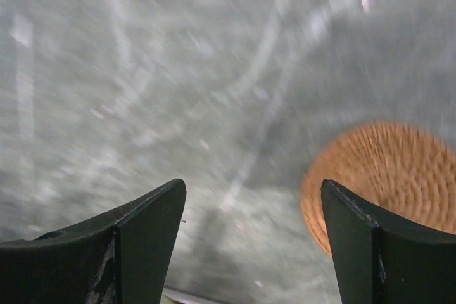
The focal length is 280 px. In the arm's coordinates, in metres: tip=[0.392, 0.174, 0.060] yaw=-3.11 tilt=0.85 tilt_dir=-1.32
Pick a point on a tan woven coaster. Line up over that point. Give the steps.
Tan woven coaster: at (387, 161)
Where the gripper would land: (270, 174)
Offset right in the image: about 0.075 m
Offset up in the image: about 0.012 m
Image right, in the arm's axes = (cos(yaw), sin(yaw)) = (cos(-3.11), sin(-3.11)) = (-1.000, -0.032)
Image up, in the arm's axes = (-sin(yaw), cos(yaw)) = (0.032, -1.000)
Move = offset right * image right + offset up * image up = 0.075 * (-1.000, -0.032) + 0.012 * (0.032, -1.000) = (-0.075, -0.014) m
Goal = tip + move = (0.392, 0.174) + (-0.075, -0.014) = (0.317, 0.160) m
Length of the move = sqrt((-0.075)^2 + (-0.014)^2) = 0.076 m
Lined up before the move (within 0.02 m)? 0.076 >= 0.02, so no
